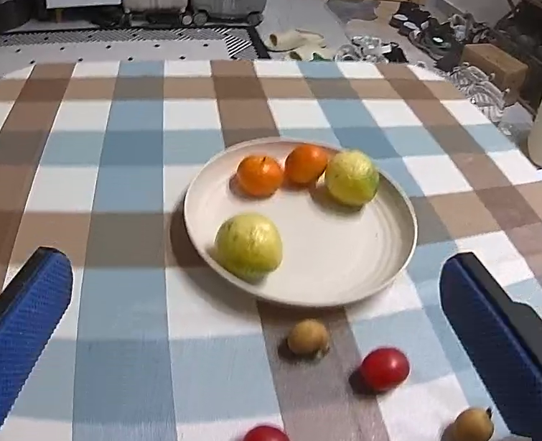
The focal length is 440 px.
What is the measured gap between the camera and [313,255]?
0.378 m

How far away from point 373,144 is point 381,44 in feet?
3.841

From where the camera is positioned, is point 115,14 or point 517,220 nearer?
point 517,220

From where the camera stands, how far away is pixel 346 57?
4.489 feet

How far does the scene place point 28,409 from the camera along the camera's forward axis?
0.805 feet

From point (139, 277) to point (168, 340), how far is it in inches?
2.45

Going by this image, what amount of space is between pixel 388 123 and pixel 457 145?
0.320 ft

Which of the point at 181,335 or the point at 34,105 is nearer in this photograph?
the point at 181,335

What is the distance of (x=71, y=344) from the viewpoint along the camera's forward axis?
288 millimetres

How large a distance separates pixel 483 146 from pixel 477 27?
64.75 inches

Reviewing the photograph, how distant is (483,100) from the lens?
1370mm

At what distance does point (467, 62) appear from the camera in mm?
1532

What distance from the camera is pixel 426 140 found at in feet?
1.739

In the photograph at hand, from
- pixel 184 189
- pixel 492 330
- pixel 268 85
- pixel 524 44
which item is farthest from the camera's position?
pixel 524 44

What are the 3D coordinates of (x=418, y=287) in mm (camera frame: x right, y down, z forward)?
(126, 62, 366)

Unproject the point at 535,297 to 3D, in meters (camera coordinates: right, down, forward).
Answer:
(0.248, 0.086, 0.363)

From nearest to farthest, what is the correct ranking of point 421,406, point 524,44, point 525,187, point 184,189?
point 421,406, point 184,189, point 525,187, point 524,44

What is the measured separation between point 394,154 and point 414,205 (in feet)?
0.281

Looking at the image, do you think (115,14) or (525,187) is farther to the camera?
(115,14)

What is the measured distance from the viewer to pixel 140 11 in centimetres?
168.6

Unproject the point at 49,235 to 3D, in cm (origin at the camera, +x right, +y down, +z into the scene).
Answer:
(-19.1, 2.1, 35.2)

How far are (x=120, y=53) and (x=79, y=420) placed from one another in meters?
1.532

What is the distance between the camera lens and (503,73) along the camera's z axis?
140.0cm
